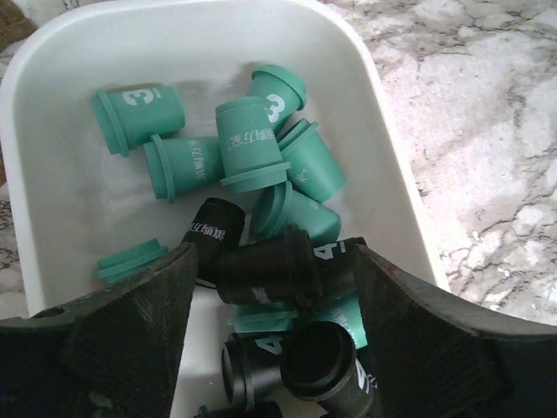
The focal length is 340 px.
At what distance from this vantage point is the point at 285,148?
18.1 centimetres

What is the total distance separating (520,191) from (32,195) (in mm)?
294

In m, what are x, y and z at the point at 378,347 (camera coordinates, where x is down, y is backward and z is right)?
(0.047, -0.116, 0.034)

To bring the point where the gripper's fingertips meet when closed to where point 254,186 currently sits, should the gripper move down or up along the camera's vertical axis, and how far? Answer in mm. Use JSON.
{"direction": "up", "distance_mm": 29}

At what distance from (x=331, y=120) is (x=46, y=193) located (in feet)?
0.488

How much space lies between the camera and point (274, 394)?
18.3cm

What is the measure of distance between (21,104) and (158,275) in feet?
0.313

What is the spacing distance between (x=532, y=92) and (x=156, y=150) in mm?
282

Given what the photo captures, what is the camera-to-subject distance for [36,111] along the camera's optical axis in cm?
14.3

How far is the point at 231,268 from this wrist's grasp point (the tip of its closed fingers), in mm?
19

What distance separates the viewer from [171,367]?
0.380ft

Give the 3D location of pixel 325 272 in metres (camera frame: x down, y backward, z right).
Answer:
(0.030, -0.165, 0.023)

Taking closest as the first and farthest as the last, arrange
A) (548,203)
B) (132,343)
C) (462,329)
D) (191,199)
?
1. (462,329)
2. (132,343)
3. (191,199)
4. (548,203)

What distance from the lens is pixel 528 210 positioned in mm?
243

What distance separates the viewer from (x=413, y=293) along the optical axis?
9.0cm

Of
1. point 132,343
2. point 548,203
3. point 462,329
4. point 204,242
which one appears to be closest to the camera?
point 462,329

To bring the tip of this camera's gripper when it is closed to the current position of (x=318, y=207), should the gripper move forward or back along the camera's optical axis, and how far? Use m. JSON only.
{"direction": "forward", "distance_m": 0.035}

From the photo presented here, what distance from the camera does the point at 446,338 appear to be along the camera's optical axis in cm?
6.8

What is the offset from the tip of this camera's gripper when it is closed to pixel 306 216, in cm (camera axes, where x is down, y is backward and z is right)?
(-1.5, -3.0, 2.1)

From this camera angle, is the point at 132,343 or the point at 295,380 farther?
the point at 295,380

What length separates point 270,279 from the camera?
0.487 feet

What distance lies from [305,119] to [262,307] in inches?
4.02

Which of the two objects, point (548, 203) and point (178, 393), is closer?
point (178, 393)

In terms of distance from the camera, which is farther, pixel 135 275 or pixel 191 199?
pixel 191 199

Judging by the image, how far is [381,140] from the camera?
0.163 metres

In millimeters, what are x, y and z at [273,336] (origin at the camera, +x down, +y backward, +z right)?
(63, -170, -2)

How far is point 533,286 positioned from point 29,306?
28.9 cm
